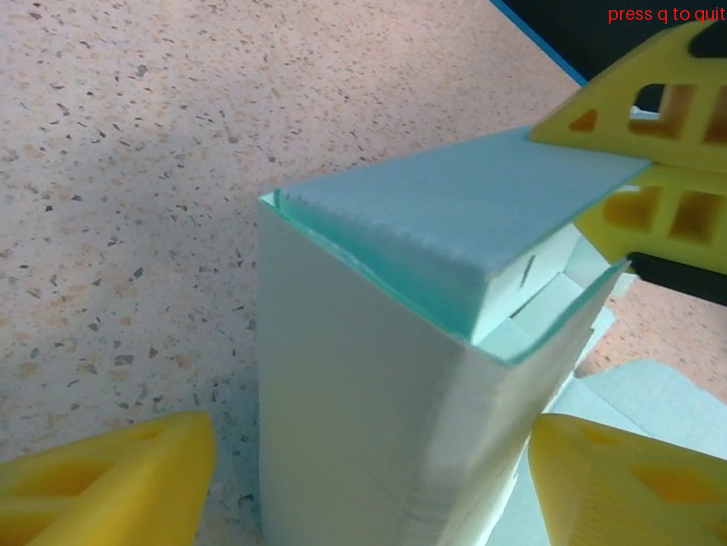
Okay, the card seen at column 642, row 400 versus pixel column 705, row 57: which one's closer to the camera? Pixel column 705, row 57.
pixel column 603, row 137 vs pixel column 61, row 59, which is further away Pixel column 61, row 59.
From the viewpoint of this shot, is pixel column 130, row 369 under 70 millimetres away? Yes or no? No.
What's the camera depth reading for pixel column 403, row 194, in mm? Around 68 millimetres.
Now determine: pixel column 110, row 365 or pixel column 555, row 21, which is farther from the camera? Pixel column 555, row 21.
